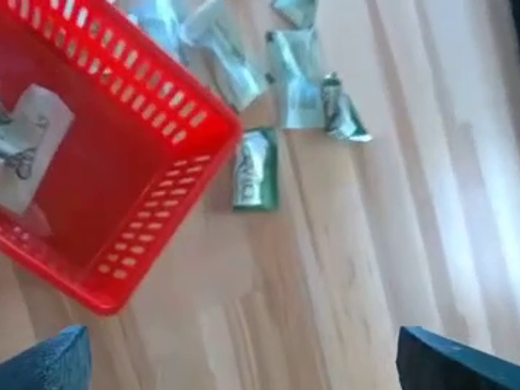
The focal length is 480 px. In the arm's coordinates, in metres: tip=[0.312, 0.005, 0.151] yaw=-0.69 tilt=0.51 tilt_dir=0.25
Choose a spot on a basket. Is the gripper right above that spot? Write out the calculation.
Basket: at (147, 146)
Going straight down, the gripper lands at: (133, 310)
Gap right in the picture ≈ 0.007 m
Gap up in the picture ≈ 0.092 m
Picture right, in the arm's axes = (cos(yaw), sin(yaw)) = (cos(-0.69), sin(-0.69)) = (0.771, -0.637)
Picture up, in the arm's axes = (-sin(yaw), cos(yaw)) = (0.637, 0.771)
Move = gap right * picture right + gap up * picture up = 0.007 * (0.771, -0.637) + 0.092 * (0.637, 0.771) = (0.064, 0.066) m
Goal = tip + move = (0.312, 0.005) + (0.064, 0.066) = (0.376, 0.071) m
Distance to move = sqrt(0.064^2 + 0.066^2) = 0.092 m
Lined up (within 0.02 m)? 0.092 >= 0.02, so no
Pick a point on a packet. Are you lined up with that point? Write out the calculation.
Packet: at (258, 153)
Going straight down, the gripper lands at: (133, 310)
Gap right in the picture ≈ 0.073 m
Gap up in the picture ≈ 0.092 m
Picture right, in the arm's axes = (cos(yaw), sin(yaw)) = (cos(-0.69), sin(-0.69)) = (0.771, -0.637)
Picture up, in the arm's axes = (-sin(yaw), cos(yaw)) = (0.637, 0.771)
Move = gap right * picture right + gap up * picture up = 0.073 * (0.771, -0.637) + 0.092 * (0.637, 0.771) = (0.115, 0.024) m
Goal = tip + move = (0.312, 0.005) + (0.115, 0.024) = (0.427, 0.029) m
Distance to move = sqrt(0.115^2 + 0.024^2) = 0.117 m
Lined up (within 0.02 m)? 0.117 >= 0.02, so no
